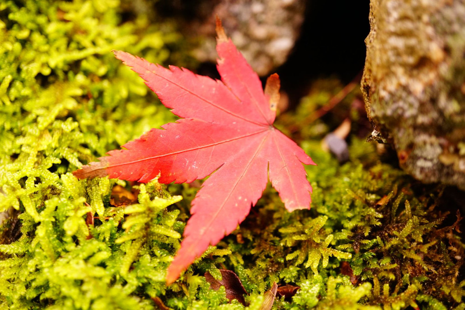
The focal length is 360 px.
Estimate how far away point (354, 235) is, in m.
0.100
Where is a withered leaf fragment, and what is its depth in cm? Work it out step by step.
Location: (228, 285)
Edge pixels: (206, 271), (245, 300)
Size in the image = √((245 − 206)² + (300 − 271)²) = 49 px
Physical size ≈ 1.2 cm
Depth = focal length × physical size ÷ size in the image = 360 × 1.2 ÷ 49 = 8.8 cm
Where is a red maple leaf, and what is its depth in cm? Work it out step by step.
Location: (212, 147)
Edge pixels: (177, 67), (242, 219)
Size in the image = √((242 − 177)² + (219 − 67)²) = 165 px
Physical size ≈ 4.1 cm
Depth = focal length × physical size ÷ size in the image = 360 × 4.1 ÷ 165 = 8.9 cm
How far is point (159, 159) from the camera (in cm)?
8.8
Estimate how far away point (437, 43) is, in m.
0.073
